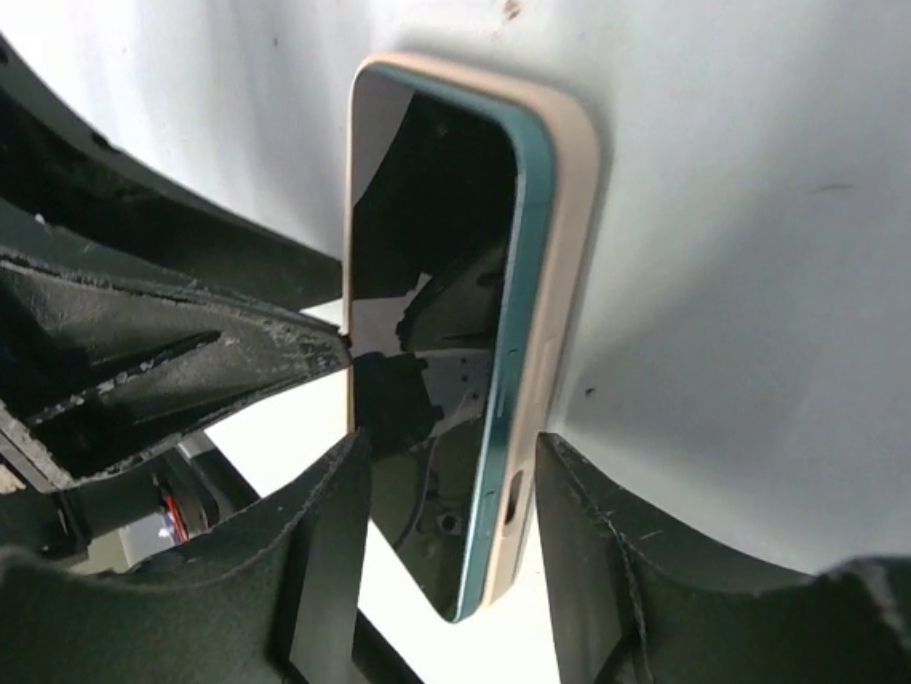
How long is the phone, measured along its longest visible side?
0.144 m.
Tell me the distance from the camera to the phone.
0.124 m.
